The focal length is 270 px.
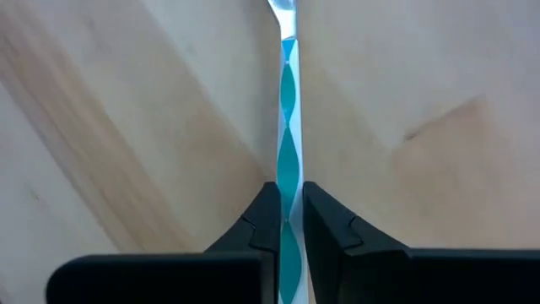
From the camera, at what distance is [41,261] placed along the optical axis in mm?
130

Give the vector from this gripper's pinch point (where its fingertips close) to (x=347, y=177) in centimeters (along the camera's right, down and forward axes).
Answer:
(2.3, -0.7, 0.6)

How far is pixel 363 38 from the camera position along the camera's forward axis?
11.4 cm

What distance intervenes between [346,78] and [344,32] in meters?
0.019

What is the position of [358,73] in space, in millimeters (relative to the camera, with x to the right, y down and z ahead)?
(38, -32, 115)

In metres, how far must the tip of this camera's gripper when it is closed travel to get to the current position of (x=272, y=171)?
0.016

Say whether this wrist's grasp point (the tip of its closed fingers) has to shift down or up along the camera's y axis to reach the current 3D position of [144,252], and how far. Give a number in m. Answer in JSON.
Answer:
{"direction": "down", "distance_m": 0.028}

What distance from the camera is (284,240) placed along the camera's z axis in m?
0.094

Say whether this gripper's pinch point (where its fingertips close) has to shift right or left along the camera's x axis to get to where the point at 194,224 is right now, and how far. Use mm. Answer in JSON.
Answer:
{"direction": "left", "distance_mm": 44}

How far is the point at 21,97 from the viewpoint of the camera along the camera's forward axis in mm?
130

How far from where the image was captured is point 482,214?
0.362ft

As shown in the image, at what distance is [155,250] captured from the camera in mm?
124

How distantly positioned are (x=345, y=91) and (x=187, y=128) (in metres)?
0.070

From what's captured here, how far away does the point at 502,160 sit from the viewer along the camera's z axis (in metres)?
0.109

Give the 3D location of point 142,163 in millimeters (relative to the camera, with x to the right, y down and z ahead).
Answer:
(-57, 6, 124)

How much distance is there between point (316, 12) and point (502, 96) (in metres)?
0.083

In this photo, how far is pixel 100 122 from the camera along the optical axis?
0.414 feet

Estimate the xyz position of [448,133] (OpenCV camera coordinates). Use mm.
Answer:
(74, -7, 111)

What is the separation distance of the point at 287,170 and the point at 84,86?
4.05 inches

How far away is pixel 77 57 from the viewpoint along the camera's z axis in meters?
0.127

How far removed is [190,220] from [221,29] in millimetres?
86

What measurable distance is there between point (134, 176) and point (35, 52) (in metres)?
0.077
